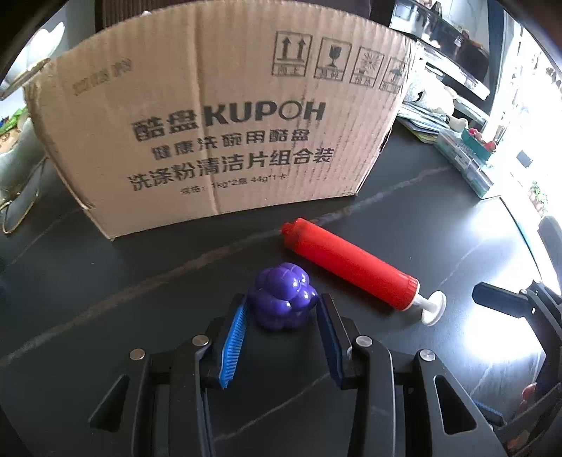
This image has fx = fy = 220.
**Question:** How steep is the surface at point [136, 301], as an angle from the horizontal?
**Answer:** ~0 degrees

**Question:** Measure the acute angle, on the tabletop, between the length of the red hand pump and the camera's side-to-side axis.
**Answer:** ~28 degrees

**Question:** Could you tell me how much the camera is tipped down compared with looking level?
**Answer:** ~55 degrees

